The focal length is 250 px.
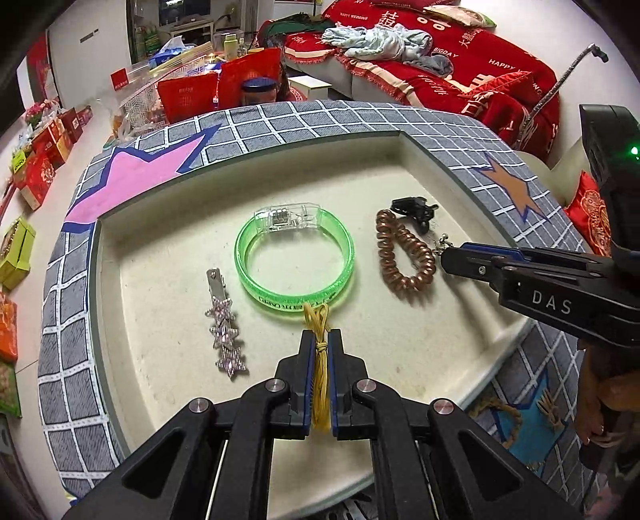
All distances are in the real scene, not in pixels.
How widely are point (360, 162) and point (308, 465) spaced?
0.786ft

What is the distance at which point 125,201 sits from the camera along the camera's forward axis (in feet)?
0.427

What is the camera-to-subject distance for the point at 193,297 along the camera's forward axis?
0.139 metres

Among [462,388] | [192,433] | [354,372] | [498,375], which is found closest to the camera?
[192,433]

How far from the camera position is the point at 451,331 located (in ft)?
0.485

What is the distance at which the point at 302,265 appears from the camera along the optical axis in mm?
159

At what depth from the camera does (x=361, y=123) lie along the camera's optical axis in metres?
0.286

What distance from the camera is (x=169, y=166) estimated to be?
20.4 centimetres

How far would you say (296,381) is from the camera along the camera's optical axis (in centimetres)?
8.2

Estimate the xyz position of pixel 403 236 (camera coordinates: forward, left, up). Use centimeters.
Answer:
(16.8, -5.8, 2.7)

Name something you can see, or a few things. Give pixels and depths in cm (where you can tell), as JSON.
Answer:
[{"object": "copper spiral hair tie", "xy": [404, 252]}, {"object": "green bangle", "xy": [293, 256]}, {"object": "red-covered sofa", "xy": [473, 59]}, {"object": "star hair clip", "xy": [226, 324], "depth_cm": 12.6}, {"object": "cream tray", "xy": [160, 224], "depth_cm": 15.4}, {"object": "yellow cord band", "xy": [318, 320]}]

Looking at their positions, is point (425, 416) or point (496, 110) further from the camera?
point (496, 110)

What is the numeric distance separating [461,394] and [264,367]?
4.23 inches

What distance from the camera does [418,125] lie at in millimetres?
316

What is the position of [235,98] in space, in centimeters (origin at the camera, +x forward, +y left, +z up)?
(46.8, 21.6, 43.4)

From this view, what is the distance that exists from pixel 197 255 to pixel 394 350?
14.1 centimetres

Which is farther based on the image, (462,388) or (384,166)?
(384,166)

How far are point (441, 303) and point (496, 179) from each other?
25.8cm
